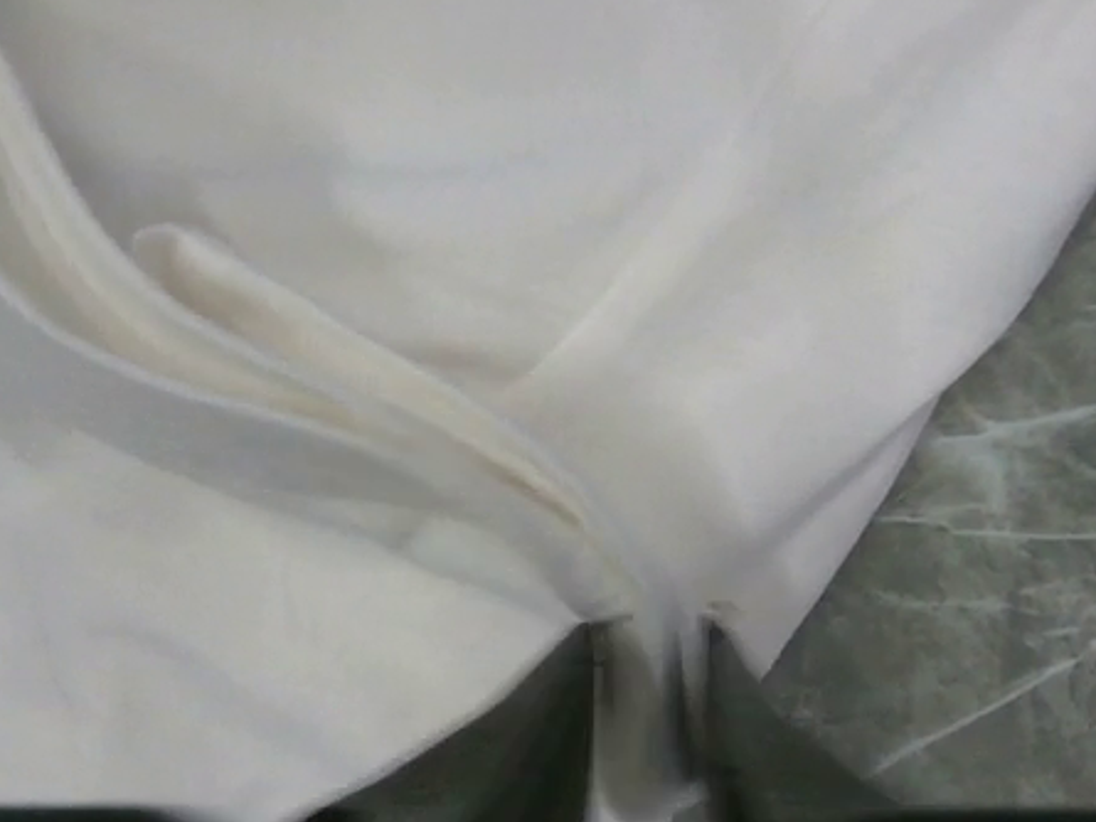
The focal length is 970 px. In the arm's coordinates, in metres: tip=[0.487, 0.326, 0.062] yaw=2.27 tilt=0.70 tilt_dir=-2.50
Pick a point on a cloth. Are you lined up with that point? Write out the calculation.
Cloth: at (375, 316)
Spot straight below the gripper: (646, 625)
Gap right in the image ≈ -0.045 m
Gap up in the image ≈ 0.051 m
Image right, in the arm's axes = (cos(yaw), sin(yaw)) = (cos(2.27), sin(2.27)) = (-0.644, 0.765)
Image up, in the arm's axes = (-sin(yaw), cos(yaw)) = (-0.765, -0.644)
Move = gap right * image right + gap up * image up = -0.045 * (-0.644, 0.765) + 0.051 * (-0.765, -0.644) = (-0.010, -0.067) m
Target = tip + move = (0.487, 0.326) + (-0.010, -0.067) = (0.477, 0.259) m
Distance to move = sqrt((-0.010)^2 + (-0.067)^2) = 0.068 m
Lined up (within 0.02 m)? 0.068 >= 0.02, so no
